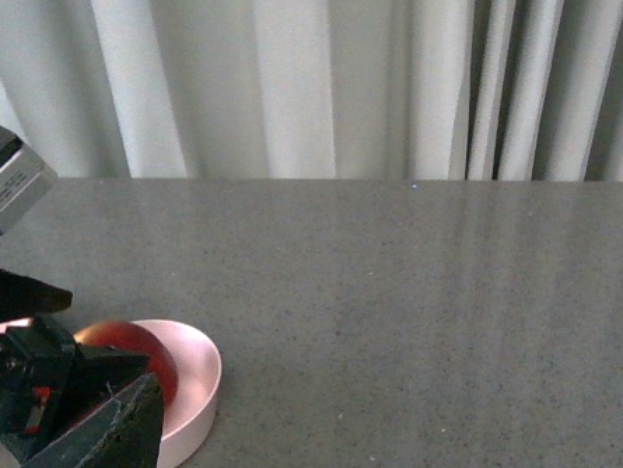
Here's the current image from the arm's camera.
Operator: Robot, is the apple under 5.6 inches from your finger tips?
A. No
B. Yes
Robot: A.
